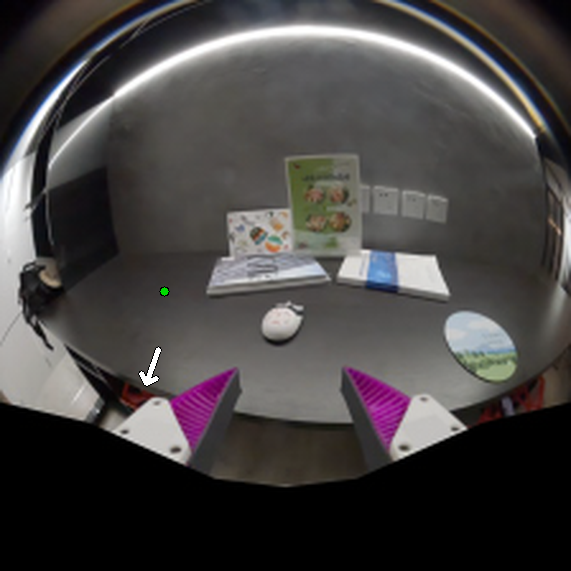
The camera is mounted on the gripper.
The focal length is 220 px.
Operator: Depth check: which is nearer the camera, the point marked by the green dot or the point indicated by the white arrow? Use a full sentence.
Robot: Of the point marked by the green dot and the point indicated by the white arrow, the one in front from the camera's view is the point indicated by the white arrow.
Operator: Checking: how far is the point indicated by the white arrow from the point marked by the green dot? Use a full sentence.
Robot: distance from the point indicated by the white arrow to the point marked by the green dot is roughly 32.5 centimeters
